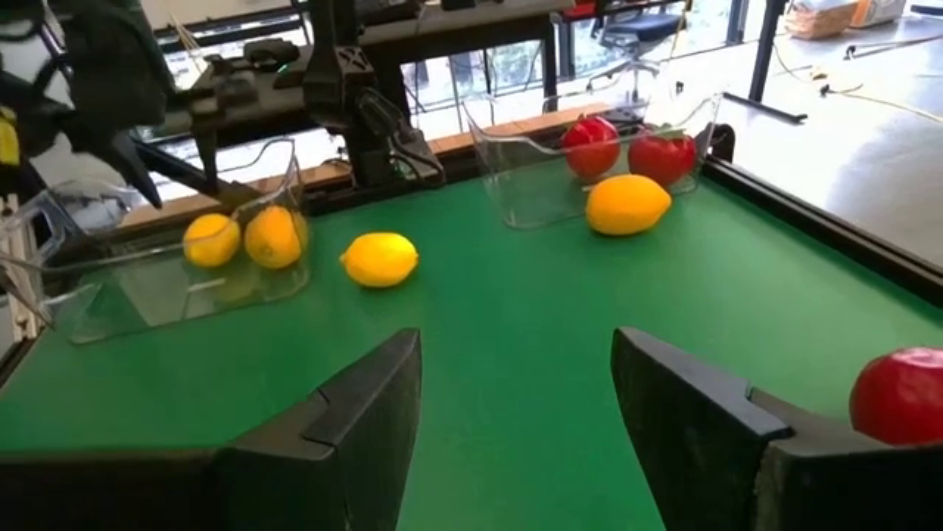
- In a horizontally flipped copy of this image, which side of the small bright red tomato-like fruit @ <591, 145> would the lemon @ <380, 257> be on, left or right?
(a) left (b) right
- b
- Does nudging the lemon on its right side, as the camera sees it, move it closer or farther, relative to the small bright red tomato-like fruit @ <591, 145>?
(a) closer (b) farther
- b
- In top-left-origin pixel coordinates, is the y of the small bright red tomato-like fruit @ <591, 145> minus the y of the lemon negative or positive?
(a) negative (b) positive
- a
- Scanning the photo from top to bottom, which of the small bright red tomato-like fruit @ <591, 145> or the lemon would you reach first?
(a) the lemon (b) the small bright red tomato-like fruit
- b
